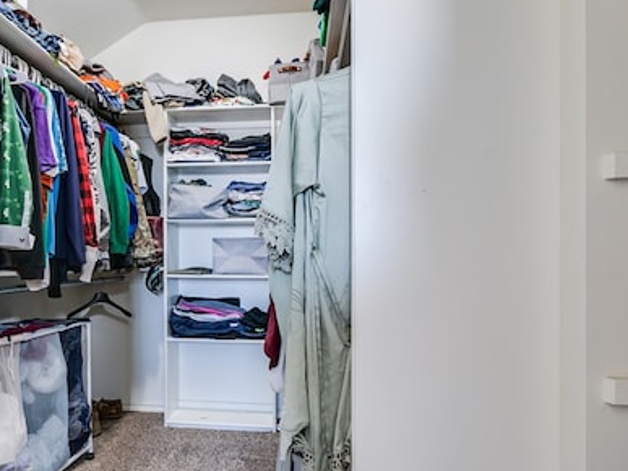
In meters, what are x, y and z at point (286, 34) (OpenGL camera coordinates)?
(-0.19, 1.23, -2.86)

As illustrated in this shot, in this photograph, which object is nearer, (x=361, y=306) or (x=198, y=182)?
(x=361, y=306)

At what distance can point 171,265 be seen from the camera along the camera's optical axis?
266cm

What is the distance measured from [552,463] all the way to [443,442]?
0.63 feet

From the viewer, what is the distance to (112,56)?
9.20ft

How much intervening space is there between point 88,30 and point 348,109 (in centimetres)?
223

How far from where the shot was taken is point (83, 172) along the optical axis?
5.77 ft

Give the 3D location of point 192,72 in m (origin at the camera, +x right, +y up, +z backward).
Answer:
(-0.79, 1.04, -2.84)

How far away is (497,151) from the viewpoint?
0.90m

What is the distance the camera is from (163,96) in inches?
102

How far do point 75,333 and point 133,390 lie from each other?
983 millimetres

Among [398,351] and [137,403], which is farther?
[137,403]

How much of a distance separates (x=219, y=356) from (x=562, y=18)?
8.07 ft

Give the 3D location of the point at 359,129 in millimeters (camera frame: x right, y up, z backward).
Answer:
(79, 200, -892)

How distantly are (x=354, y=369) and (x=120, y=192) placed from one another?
166 centimetres

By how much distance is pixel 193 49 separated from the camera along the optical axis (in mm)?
2844

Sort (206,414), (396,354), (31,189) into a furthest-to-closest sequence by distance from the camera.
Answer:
(206,414) > (31,189) > (396,354)

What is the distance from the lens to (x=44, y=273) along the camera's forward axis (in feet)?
4.90

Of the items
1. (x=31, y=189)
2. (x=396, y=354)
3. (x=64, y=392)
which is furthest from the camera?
(x=64, y=392)

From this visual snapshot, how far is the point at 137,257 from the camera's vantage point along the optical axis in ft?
7.36

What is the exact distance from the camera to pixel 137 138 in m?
2.85

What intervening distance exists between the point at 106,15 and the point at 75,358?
1.91 m

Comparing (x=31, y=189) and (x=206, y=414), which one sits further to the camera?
(x=206, y=414)
